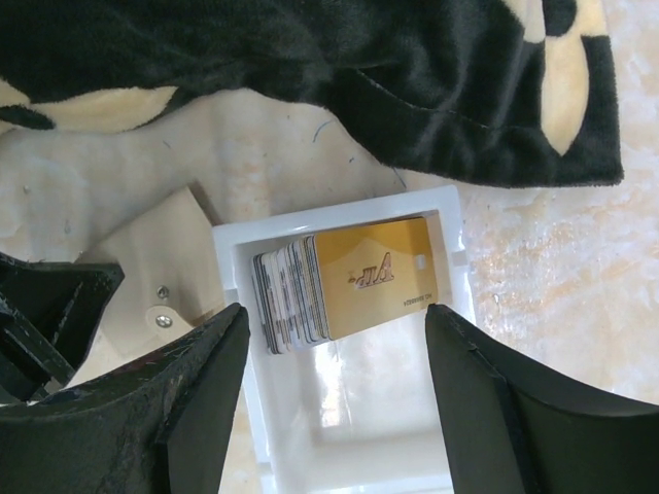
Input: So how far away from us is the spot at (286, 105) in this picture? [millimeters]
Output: 290 mm
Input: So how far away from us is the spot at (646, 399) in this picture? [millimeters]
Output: 275 mm
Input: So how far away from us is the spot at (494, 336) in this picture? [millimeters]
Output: 284 mm
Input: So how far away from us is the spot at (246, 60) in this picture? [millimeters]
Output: 252 mm
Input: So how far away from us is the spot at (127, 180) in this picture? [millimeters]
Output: 306 mm
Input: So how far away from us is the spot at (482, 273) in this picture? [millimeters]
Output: 282 mm
